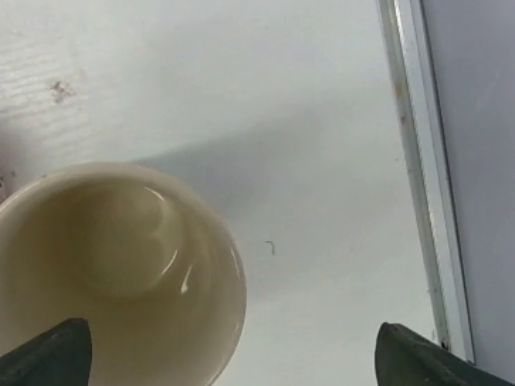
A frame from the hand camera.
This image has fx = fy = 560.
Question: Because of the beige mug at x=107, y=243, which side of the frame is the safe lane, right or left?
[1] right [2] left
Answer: [1] right

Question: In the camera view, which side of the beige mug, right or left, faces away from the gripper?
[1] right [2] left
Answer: [2] left

